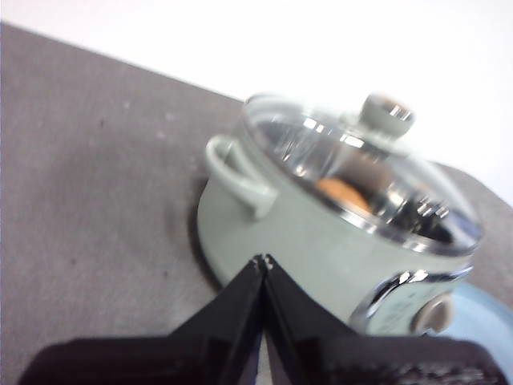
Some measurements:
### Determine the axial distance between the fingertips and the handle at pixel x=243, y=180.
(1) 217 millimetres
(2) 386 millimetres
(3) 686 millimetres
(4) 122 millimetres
(4) 122 millimetres

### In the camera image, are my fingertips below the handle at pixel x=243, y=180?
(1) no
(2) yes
(2) yes

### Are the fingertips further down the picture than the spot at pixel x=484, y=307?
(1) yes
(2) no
(2) no

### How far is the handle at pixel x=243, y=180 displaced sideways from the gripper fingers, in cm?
1.3 centimetres to the left

